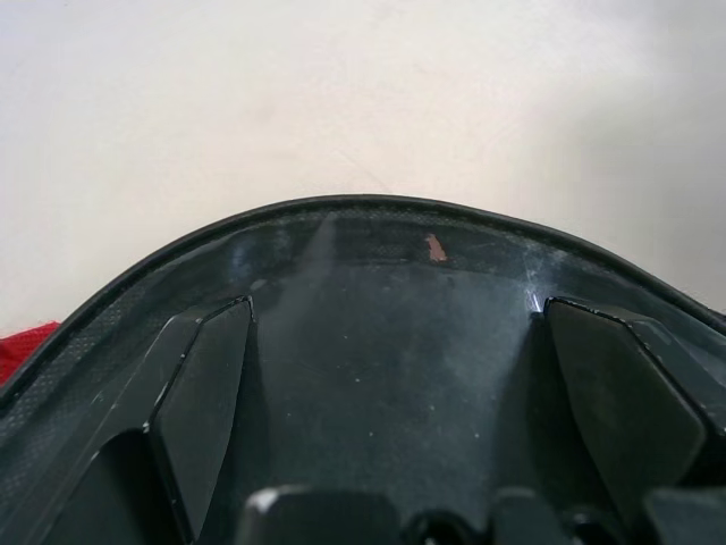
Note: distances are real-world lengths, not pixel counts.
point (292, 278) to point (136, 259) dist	54 millimeters
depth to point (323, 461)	91 millimeters
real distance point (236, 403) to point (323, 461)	23 millimeters
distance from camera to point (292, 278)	110 millimeters
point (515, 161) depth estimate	142 millimeters
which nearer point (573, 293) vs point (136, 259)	point (573, 293)
